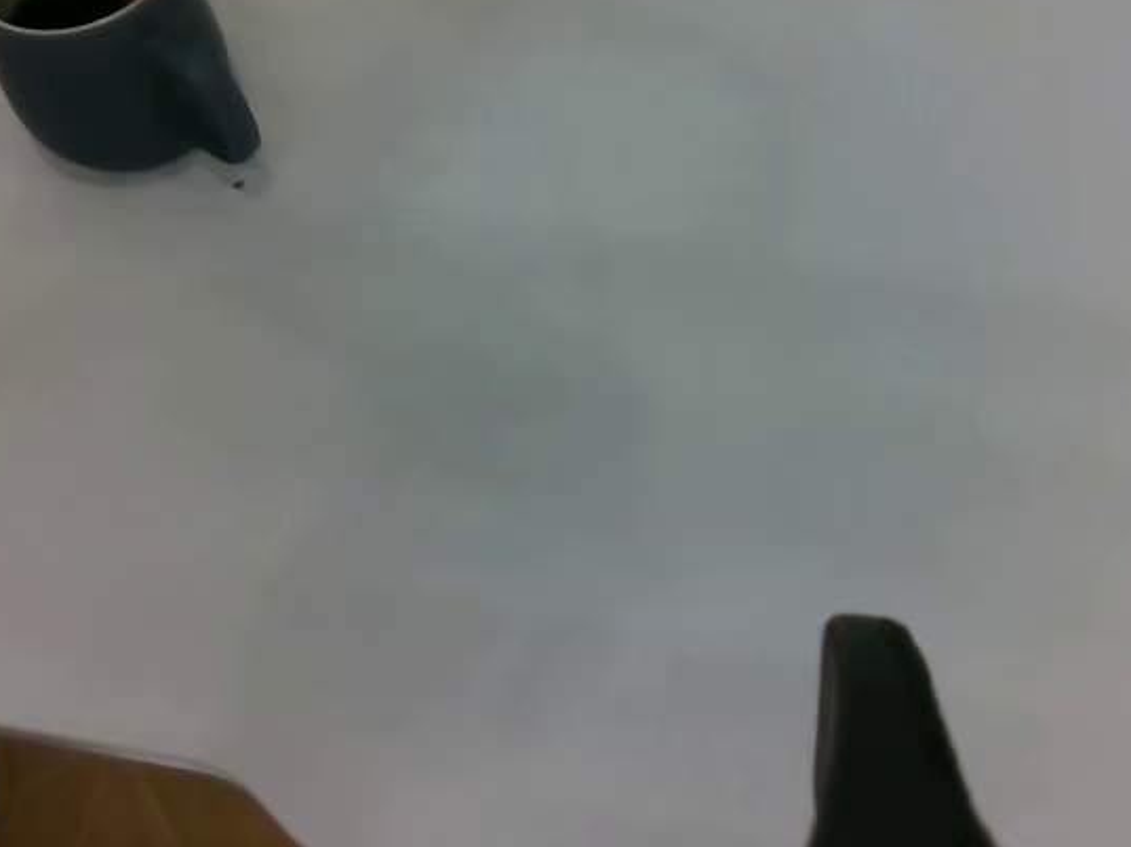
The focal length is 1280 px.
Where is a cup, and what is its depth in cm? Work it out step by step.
Position in the image: (121, 91)
Edges: (1, 85), (207, 6)
Apparent span = sqrt((207 - 1)^2 + (85 - 6)^2) = 221 px
Physical span: about 9.4 cm
Distance = focal length * physical span / apparent span = 1280 * 9.4 / 221 = 54.4 cm
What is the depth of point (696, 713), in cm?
46.6
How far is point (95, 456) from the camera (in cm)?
51.4
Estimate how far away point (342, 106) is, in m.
0.607
